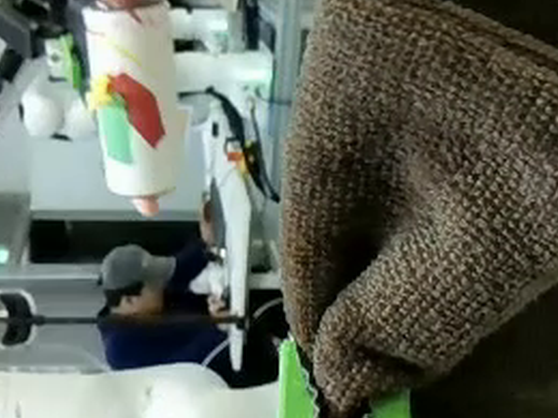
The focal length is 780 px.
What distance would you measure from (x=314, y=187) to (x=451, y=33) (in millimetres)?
33

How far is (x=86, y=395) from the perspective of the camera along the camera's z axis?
0.906m

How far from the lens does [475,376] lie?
138mm

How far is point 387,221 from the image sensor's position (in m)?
0.121

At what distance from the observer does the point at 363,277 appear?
0.124m

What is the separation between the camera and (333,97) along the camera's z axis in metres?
0.118

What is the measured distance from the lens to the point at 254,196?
2.503 metres

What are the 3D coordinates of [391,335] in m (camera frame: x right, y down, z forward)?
(0.017, 0.020, 0.119)

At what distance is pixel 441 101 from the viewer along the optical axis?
4.35 inches

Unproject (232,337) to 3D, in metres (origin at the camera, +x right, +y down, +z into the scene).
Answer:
(-0.163, 0.456, 2.738)

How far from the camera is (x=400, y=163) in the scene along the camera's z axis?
0.383 feet

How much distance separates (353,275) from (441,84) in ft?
0.117

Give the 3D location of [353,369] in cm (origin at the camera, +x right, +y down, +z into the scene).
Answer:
(1.2, 2.6, 12.3)

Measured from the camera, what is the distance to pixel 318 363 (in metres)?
0.127
